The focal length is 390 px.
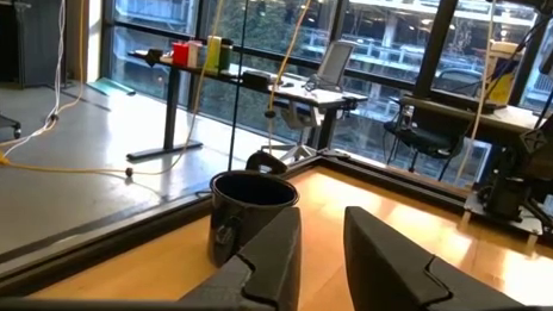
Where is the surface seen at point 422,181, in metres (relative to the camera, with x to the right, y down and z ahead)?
(0.313, 0.056, 0.821)

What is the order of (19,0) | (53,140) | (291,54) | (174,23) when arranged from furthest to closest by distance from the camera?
(174,23) > (291,54) > (53,140) > (19,0)

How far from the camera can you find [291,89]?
2217 mm

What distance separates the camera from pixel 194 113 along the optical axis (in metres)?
3.467

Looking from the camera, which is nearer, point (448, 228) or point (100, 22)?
point (448, 228)

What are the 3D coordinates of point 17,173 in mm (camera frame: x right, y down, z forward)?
(-1565, 108, 2325)

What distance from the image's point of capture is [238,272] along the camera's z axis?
67 mm

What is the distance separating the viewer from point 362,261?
0.086 metres

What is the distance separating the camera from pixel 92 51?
4.068 m

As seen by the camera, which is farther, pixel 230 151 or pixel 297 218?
pixel 230 151

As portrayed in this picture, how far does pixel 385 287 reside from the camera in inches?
2.84

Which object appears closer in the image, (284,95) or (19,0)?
(284,95)

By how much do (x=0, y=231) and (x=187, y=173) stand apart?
1220 millimetres

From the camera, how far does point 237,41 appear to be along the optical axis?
140.72 inches

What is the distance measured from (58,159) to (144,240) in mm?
2495

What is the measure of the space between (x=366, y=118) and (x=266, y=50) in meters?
1.092

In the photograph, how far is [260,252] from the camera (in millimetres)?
76

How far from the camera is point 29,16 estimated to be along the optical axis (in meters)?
3.438

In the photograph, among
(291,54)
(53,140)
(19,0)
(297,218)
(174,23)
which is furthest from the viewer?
(174,23)

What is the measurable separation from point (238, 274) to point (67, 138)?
129.67 inches

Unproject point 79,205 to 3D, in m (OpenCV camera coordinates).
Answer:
(-1.078, 0.274, 2.108)

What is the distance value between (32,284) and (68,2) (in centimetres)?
424.9

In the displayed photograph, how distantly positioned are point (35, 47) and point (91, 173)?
1857mm
